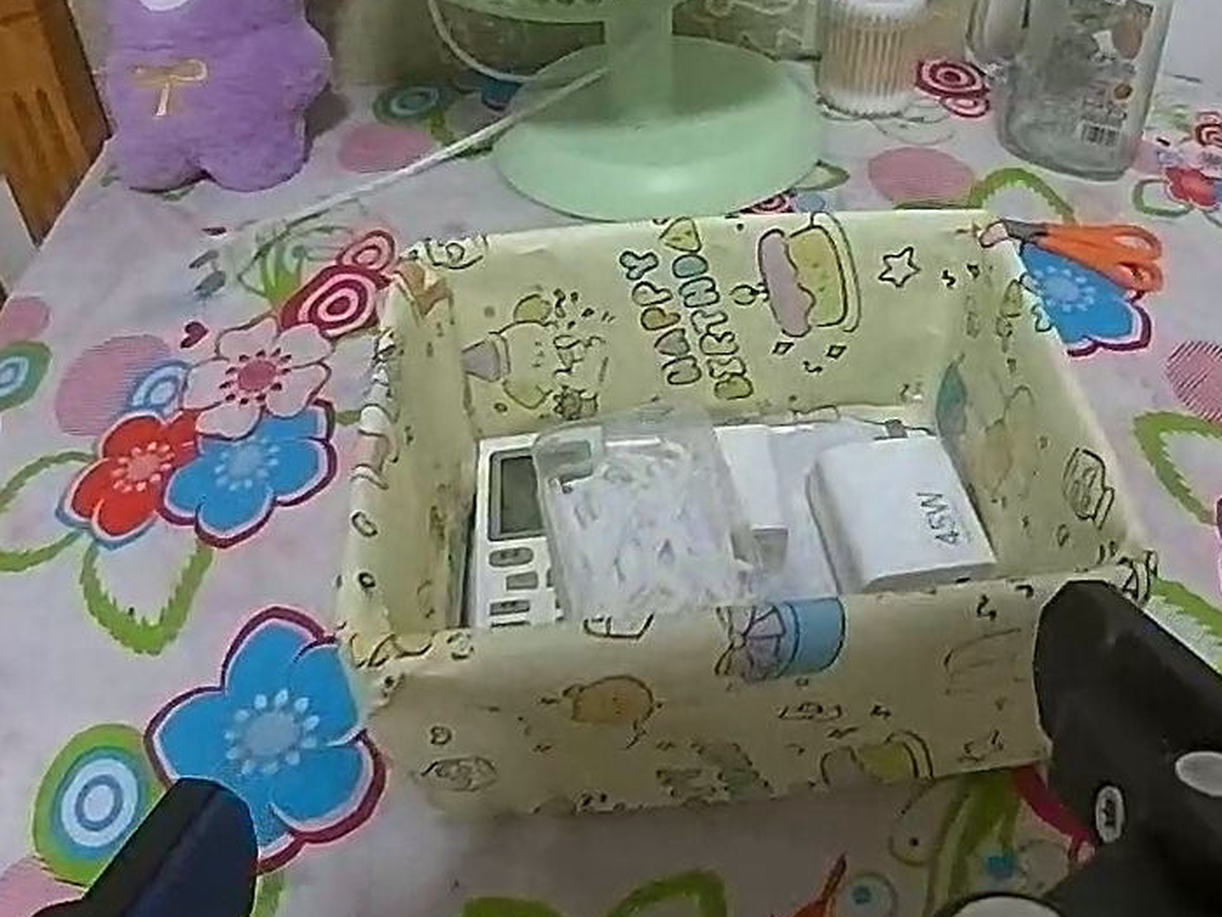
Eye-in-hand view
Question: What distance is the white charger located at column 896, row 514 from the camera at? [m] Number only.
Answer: 0.334

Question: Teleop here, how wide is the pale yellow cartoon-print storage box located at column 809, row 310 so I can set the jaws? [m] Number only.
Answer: 0.195

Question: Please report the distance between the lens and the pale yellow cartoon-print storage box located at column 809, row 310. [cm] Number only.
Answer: 35.3

